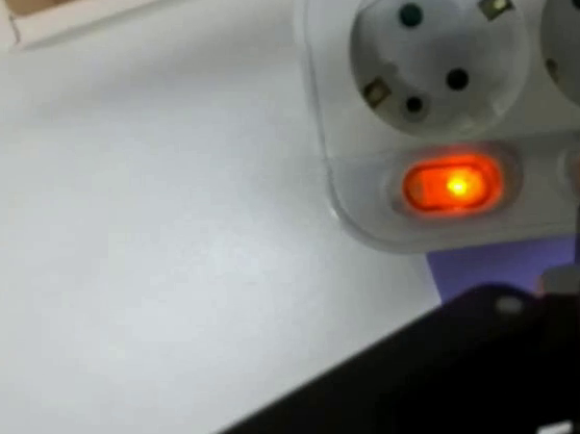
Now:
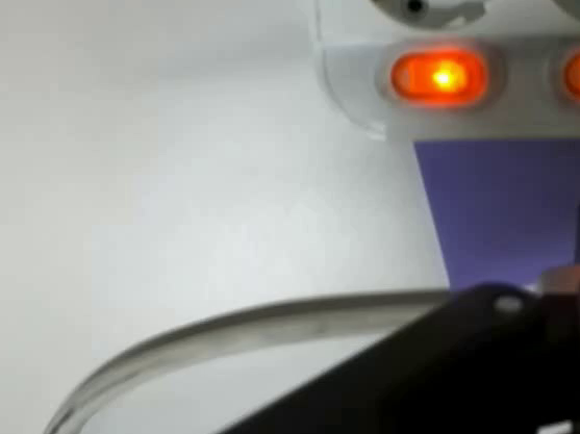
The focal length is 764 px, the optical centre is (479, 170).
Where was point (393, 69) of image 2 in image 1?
[404, 182]
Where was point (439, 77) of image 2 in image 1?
[454, 186]
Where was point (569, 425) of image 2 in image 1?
on the gripper
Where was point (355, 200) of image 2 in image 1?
[362, 304]
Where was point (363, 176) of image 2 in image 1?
[369, 279]
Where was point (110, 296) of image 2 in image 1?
out of view
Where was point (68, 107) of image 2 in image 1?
[43, 242]
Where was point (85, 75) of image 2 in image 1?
[60, 206]
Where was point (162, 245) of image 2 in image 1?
[159, 374]
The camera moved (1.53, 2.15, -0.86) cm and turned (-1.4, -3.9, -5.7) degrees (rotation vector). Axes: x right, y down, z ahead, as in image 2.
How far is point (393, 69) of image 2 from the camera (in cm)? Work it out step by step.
Match in image 1: (404, 182)
Lens distortion: small
Corrected for the turn = (404, 182) rotated by (1.4, 3.9, 5.7) degrees = (456, 158)
Disparity in y = 158 - 69 = 89 px
Pixels from centre = 158 - 170 = -12 px
Depth = (focal length · move down - pixels from centre · move ahead) / disparity = (764 · 2.15 - (-12) · (-0.86)) / 89 = (1642.6 - 10.32) / 89 = 1632.28 / 89 = 18.3 cm
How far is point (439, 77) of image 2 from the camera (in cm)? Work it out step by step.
Match in image 1: (454, 186)
Lens distortion: small
Corrected for the turn = (454, 186) rotated by (1.4, 3.9, 5.7) degrees = (505, 167)
Disparity in y = 167 - 77 = 90 px
Pixels from centre = 167 - 170 = -3 px
Depth = (focal length · move down - pixels from centre · move ahead) / disparity = (764 · 2.15 - (-3) · (-0.86)) / 90 = (1642.6 - 2.58) / 90 = 1640.02 / 90 = 18.2 cm
